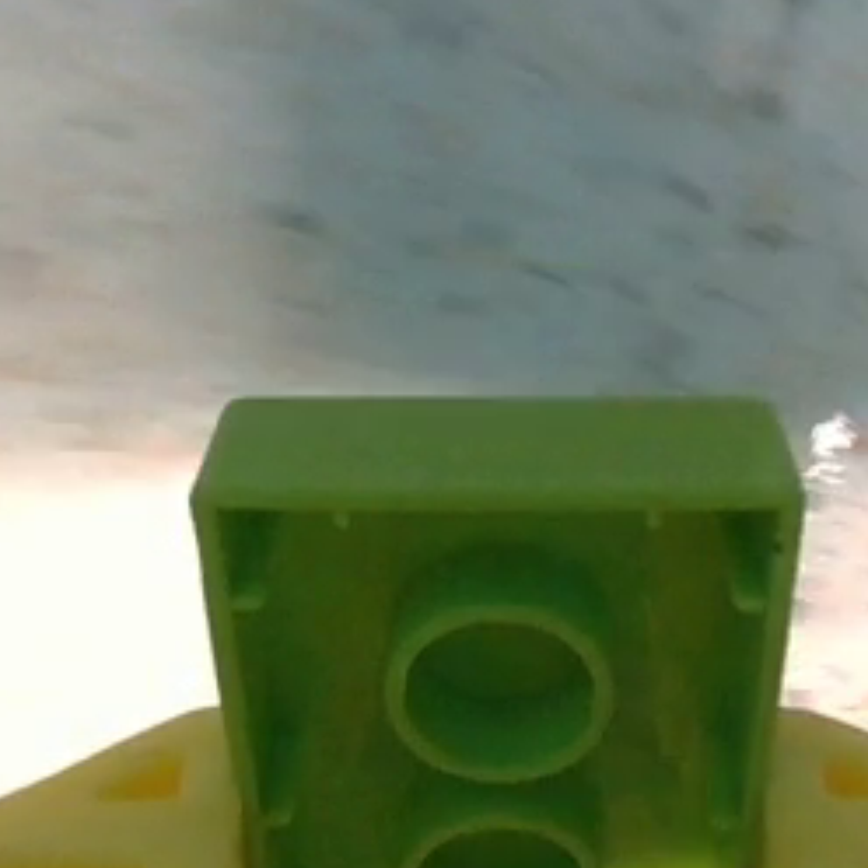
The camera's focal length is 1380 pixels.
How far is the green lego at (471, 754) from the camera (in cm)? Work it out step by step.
True size ≈ 2.9 cm
Edges: (232, 754), (768, 754)
Apparent size = 768 − 232 = 536 px
Distance from the camera = focal length × true size ÷ apparent size = 1380 × 2.9 ÷ 536 = 7.5 cm
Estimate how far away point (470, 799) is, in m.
0.076
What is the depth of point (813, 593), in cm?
12.7
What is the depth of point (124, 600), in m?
0.131
